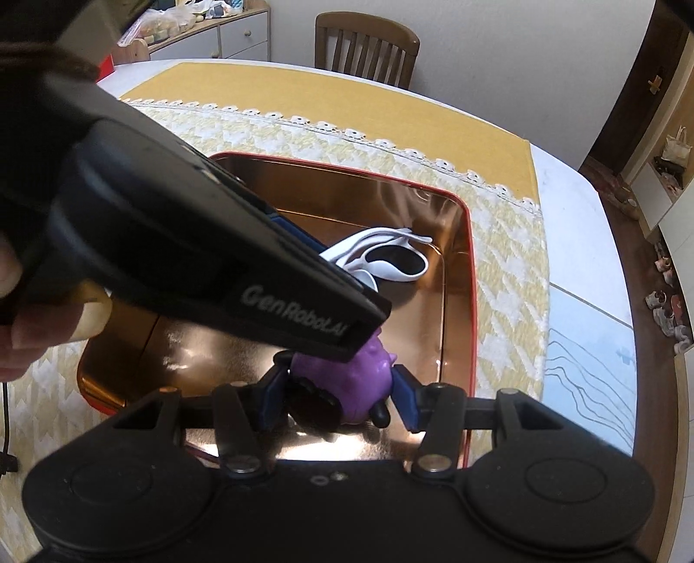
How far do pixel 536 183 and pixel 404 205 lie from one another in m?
0.238

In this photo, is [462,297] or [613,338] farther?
[613,338]

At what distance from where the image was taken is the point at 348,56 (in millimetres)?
919

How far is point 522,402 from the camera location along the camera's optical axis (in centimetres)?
7.9

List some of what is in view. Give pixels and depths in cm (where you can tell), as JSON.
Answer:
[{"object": "tin", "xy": [338, 190], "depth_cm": 21.7}, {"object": "sunglasses", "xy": [390, 259]}, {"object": "wooden chair", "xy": [367, 47], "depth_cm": 85.2}]

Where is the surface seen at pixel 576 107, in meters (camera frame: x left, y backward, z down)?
(-0.809, -0.738, -0.646)

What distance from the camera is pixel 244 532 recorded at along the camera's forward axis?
0.128 ft

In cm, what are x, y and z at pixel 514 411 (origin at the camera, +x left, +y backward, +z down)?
(-4.8, -7.5, 3.2)

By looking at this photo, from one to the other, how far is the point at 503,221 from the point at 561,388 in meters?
0.166

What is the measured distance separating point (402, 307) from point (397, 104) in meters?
0.325

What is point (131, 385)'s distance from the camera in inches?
6.42

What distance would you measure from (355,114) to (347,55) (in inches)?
32.90

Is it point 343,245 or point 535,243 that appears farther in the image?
point 535,243

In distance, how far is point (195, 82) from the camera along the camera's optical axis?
0.415 meters

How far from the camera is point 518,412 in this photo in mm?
79

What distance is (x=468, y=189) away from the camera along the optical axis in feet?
0.981

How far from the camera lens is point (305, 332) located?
0.258 feet

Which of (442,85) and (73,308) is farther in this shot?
(442,85)
